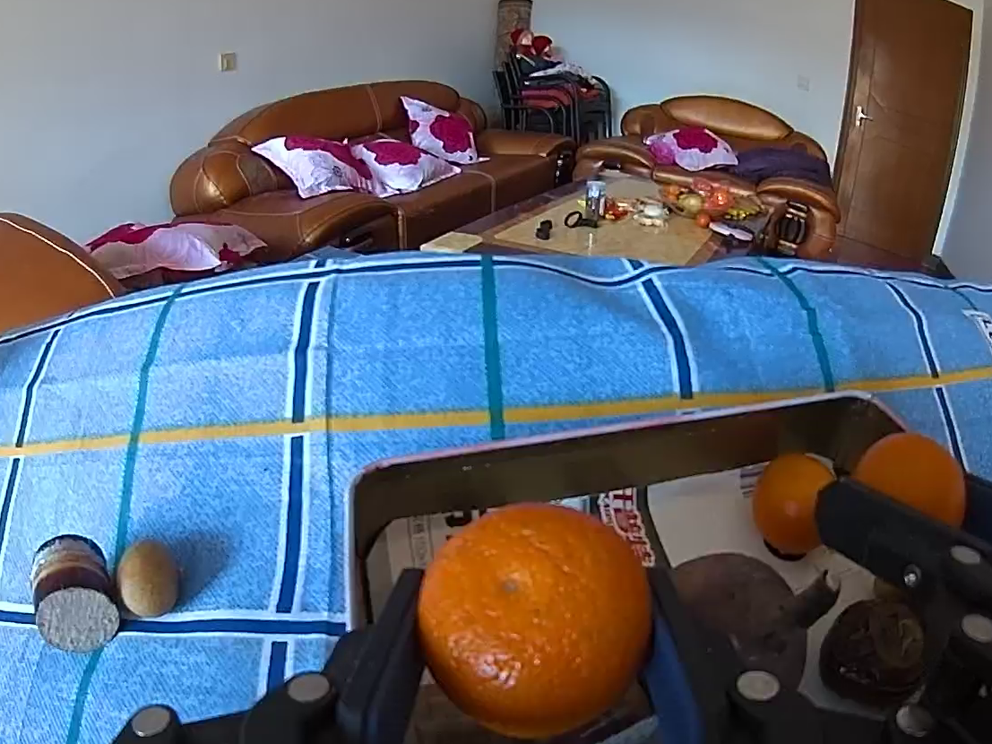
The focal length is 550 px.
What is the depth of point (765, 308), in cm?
24.1
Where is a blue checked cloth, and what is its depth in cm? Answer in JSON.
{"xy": [212, 419], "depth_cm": 19.6}
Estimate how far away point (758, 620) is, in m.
0.116
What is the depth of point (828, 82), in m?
2.789
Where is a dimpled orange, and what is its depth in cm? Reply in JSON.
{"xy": [536, 617], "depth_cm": 8.9}
